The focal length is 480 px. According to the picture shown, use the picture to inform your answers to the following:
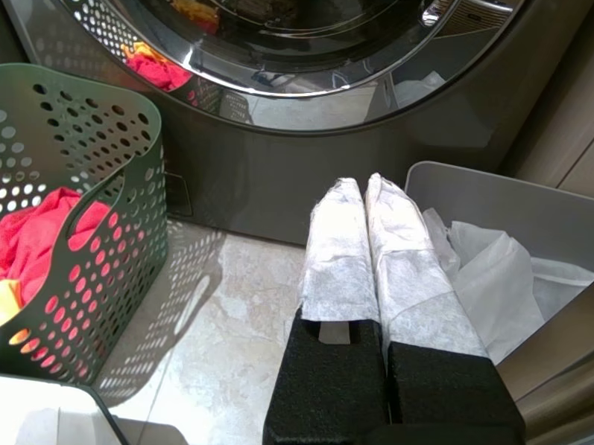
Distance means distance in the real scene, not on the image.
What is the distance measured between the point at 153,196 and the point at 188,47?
204mm

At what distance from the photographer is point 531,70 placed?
514 mm

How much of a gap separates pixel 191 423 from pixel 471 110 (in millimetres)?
569

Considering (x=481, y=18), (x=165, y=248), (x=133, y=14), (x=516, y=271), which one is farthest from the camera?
(x=165, y=248)

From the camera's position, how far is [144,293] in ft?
2.622

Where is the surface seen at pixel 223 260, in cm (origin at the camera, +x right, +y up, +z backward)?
(-12.7, -6.4, -86.2)

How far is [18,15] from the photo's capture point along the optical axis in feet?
2.010

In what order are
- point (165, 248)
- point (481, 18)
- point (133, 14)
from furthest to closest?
point (165, 248) > point (133, 14) > point (481, 18)

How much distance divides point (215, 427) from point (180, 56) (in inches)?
19.90

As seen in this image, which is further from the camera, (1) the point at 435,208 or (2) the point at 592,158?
(1) the point at 435,208

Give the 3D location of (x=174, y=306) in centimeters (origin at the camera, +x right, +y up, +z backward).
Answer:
(-19.8, -13.5, -80.7)

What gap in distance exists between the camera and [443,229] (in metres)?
0.621

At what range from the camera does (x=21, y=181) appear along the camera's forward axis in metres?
0.765

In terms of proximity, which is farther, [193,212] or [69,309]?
[193,212]

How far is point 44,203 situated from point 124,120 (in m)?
0.200

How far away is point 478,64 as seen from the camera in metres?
0.509

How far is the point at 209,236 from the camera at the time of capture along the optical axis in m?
0.887

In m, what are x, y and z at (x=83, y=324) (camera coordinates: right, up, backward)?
(-0.260, -0.125, -0.612)

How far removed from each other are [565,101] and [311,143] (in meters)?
0.316

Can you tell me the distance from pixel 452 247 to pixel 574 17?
319mm

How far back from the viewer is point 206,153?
28.52 inches

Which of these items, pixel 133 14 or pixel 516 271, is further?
pixel 516 271

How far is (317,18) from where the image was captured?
0.509m
